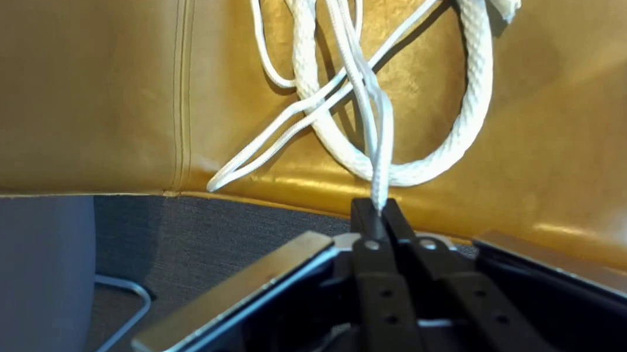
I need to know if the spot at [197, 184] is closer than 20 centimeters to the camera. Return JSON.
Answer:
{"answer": false}
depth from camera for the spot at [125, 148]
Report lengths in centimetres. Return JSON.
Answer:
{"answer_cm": 29}
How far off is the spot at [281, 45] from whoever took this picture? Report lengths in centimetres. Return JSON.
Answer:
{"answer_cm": 35}
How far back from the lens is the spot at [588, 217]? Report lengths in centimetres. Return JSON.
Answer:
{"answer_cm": 34}
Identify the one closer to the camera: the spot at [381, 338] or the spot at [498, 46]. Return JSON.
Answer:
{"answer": "spot at [381, 338]"}
